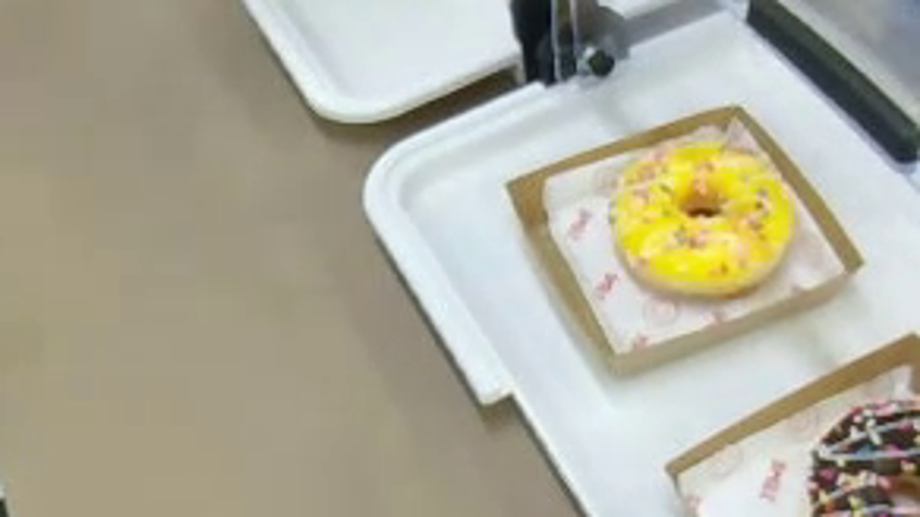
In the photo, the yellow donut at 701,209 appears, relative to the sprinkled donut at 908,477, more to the left.
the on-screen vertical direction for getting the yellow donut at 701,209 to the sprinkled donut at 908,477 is down
